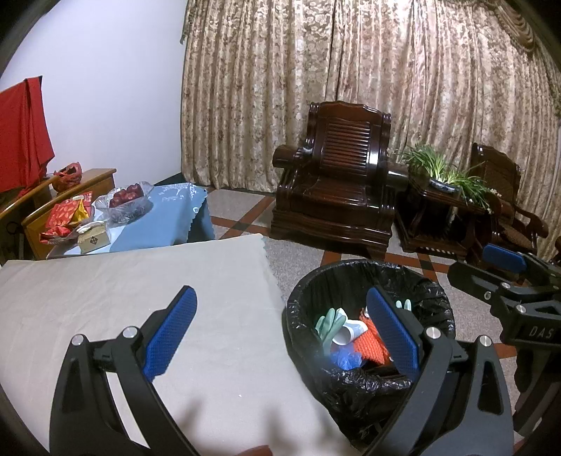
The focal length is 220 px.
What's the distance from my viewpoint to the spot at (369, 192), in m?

1.475 m.

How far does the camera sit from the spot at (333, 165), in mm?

1704 mm.

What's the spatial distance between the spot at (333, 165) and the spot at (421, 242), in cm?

94.8 cm.

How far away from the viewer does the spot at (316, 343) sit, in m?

0.291 m.

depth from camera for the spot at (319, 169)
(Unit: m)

1.750 m.

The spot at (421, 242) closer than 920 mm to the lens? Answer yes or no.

No.

